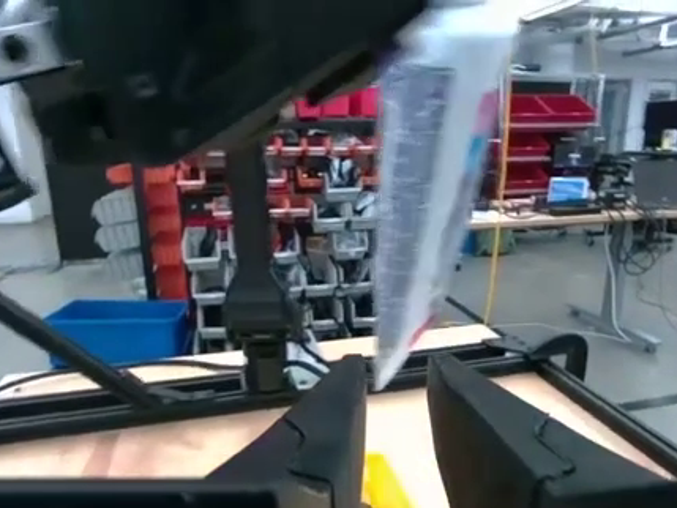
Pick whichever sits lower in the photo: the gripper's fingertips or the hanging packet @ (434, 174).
The gripper's fingertips.

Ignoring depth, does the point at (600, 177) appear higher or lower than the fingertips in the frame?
Higher.

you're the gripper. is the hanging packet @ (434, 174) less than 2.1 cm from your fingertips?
No.

